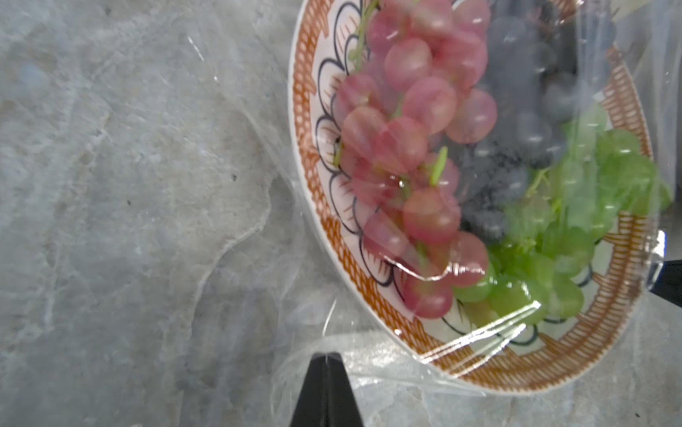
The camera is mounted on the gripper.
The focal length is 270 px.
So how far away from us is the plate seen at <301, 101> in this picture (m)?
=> Approximately 0.089 m.
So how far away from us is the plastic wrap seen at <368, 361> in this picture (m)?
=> Approximately 0.125 m.
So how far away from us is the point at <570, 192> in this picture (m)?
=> Approximately 0.123 m.
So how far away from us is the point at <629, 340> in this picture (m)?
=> Approximately 0.194 m.
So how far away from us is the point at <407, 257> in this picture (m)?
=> Approximately 0.097 m.
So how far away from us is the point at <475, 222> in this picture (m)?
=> Approximately 0.112 m.
